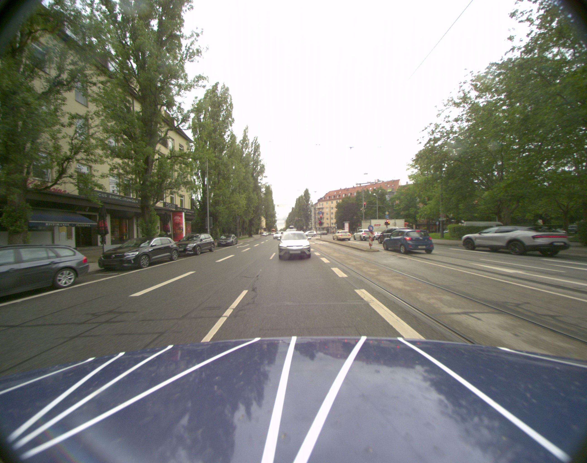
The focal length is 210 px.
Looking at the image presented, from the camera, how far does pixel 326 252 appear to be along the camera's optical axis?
46.5 ft

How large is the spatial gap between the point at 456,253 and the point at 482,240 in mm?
2022

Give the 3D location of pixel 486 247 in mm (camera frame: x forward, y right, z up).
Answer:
(13211, 12312, -878)

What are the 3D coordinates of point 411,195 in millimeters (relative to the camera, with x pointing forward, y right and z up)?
(64661, 36676, 12029)

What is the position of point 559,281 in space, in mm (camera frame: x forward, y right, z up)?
(5977, 7663, -1370)

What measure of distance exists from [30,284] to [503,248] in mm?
20561

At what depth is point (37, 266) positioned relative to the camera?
5.82 meters

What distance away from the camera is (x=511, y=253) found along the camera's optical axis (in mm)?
12753

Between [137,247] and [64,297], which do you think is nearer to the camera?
[64,297]

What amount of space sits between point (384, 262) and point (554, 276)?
16.9 feet

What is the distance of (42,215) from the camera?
1473 cm

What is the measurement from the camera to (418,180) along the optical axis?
59.3m

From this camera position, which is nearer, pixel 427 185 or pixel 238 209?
pixel 427 185

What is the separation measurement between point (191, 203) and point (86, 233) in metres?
17.0

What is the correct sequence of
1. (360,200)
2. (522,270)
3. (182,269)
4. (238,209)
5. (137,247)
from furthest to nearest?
(360,200) > (238,209) > (137,247) > (182,269) > (522,270)

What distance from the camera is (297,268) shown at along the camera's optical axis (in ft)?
34.2

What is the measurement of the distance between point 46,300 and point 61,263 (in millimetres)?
1207

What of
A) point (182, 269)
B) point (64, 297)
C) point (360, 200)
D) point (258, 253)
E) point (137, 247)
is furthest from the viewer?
point (360, 200)

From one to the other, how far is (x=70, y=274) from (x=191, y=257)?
8169mm

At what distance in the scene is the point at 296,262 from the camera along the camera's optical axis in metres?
10.8

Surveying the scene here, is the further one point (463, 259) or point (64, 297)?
point (463, 259)

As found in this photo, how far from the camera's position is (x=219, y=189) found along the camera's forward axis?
32575 millimetres

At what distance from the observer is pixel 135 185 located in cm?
1537
